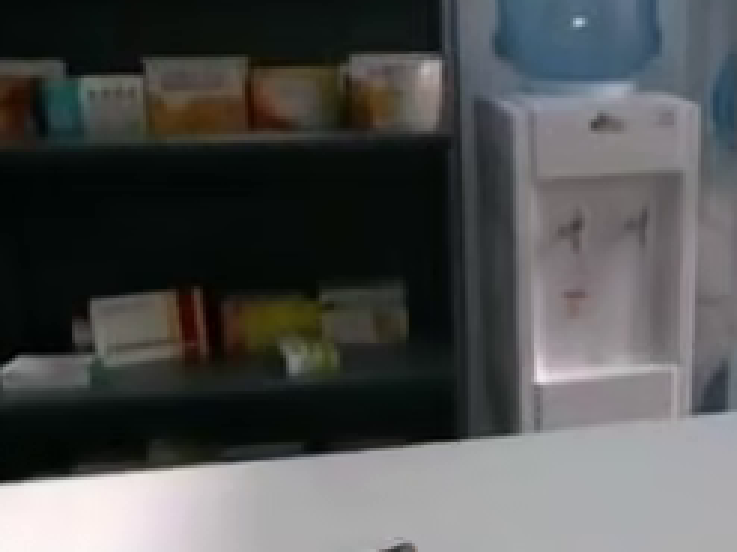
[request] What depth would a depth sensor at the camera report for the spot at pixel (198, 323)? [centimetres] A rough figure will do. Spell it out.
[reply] One hundred seventy-eight centimetres.
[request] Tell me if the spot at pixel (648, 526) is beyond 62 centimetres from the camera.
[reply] No.
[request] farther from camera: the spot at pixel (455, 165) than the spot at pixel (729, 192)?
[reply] No.
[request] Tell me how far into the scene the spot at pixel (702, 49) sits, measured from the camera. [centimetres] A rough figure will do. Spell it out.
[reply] One hundred fifty-nine centimetres.
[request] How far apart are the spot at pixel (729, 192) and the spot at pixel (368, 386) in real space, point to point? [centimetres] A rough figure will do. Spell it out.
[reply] Seventy-six centimetres.
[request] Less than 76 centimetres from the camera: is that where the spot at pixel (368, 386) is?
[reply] No.
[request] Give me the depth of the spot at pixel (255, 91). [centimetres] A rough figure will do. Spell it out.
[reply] One hundred sixty-eight centimetres.
